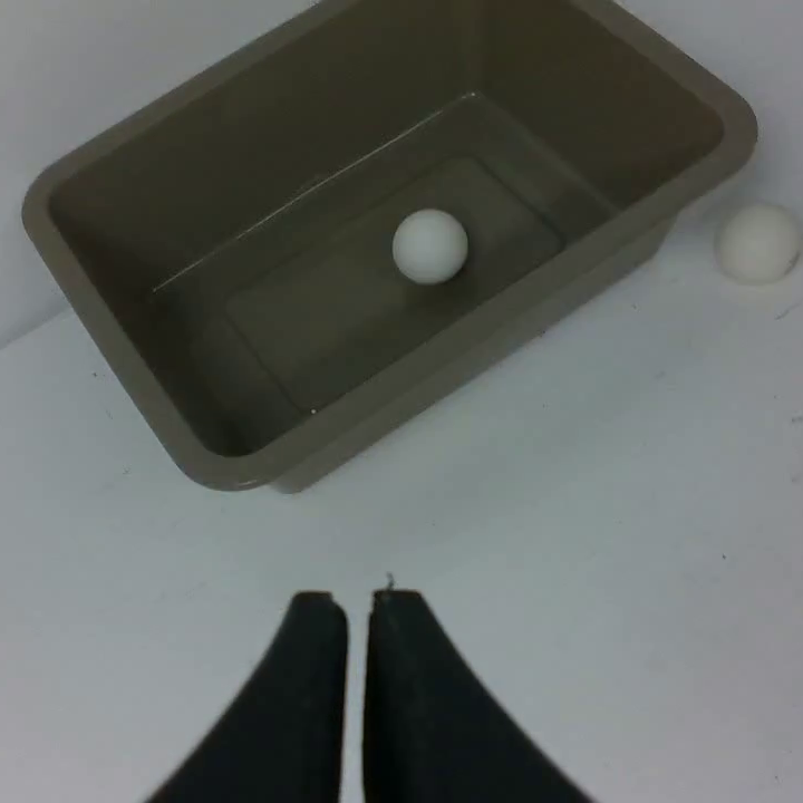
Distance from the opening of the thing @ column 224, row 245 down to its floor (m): 0.098
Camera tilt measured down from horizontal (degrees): 59
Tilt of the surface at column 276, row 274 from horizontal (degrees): 0
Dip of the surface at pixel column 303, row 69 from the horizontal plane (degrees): 87
